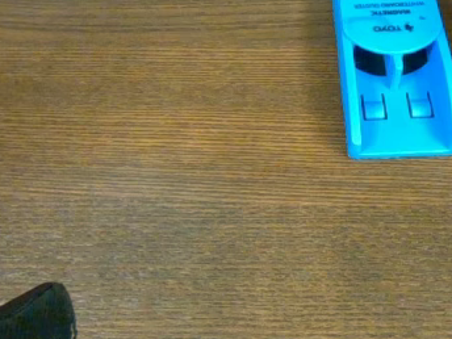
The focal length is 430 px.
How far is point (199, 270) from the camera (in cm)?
18.4
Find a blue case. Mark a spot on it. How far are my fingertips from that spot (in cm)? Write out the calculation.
Where the fingertips would meet: pixel (281, 303), depth ≈ 9.5 cm
Blue case: pixel (404, 109), depth ≈ 20.6 cm
Forward = object depth - fingertip depth = 20.6 - 9.5 = 11.1 cm
Right of the fingertips ≈ 5.8 cm
Down from the fingertips ≈ -5.4 cm
Straight-line distance = √(forward² + right² + down²) = √(11.1² + 5.8² + (-5.4)²) = 13.6 cm
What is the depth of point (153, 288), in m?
0.181
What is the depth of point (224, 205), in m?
0.198
